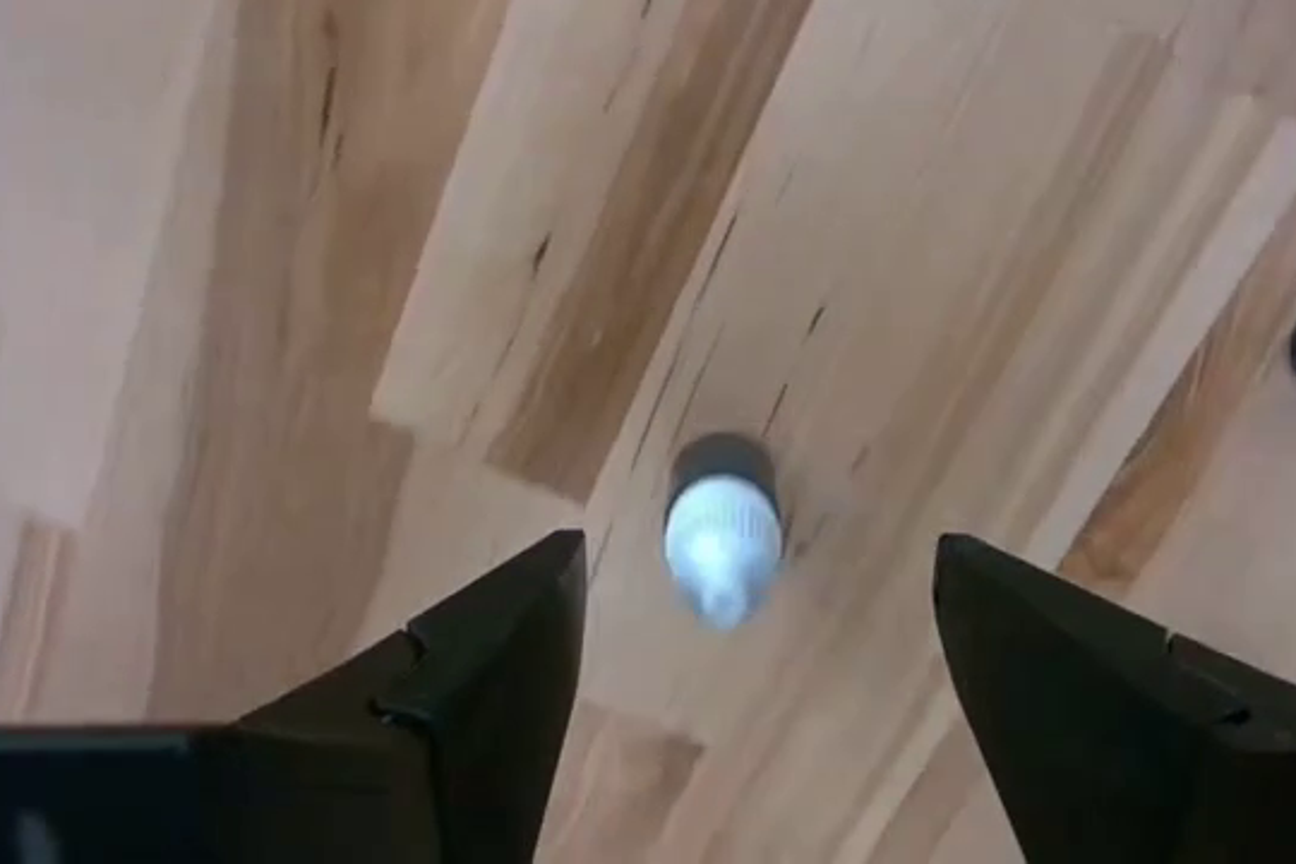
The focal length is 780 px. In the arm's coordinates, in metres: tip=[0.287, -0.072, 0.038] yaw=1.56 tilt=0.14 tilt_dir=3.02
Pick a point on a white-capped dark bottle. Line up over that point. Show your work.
White-capped dark bottle: at (721, 534)
Where the gripper would land: (776, 574)
Error right in the picture ≈ -0.008 m
Error up in the picture ≈ 0.006 m
Picture right, in the arm's axes = (cos(yaw), sin(yaw)) = (cos(1.56), sin(1.56)) = (0.011, 1.000)
Picture up, in the arm's axes = (-sin(yaw), cos(yaw)) = (-1.000, 0.011)
Move = error right · picture right + error up · picture up = -0.008 · (0.011, 1.000) + 0.006 · (-1.000, 0.011) = (-0.006, -0.008) m
Target = tip + move = (0.287, -0.072) + (-0.006, -0.008) = (0.281, -0.080) m
Length of the move = √((-0.006)² + (-0.008)²) = 0.010 m
Lined up before moving (within 0.02 m)? 0.010 < 0.02, so yes
